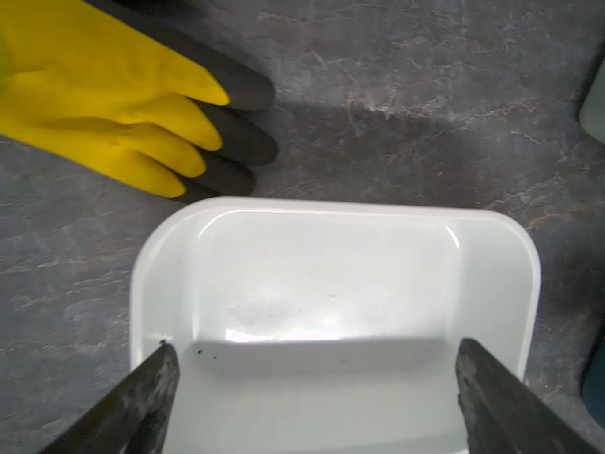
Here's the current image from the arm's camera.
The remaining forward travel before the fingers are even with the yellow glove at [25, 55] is 11.5 cm.
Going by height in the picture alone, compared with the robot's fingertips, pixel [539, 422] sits lower.
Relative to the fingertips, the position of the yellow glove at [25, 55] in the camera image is higher.
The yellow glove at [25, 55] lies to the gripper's left.
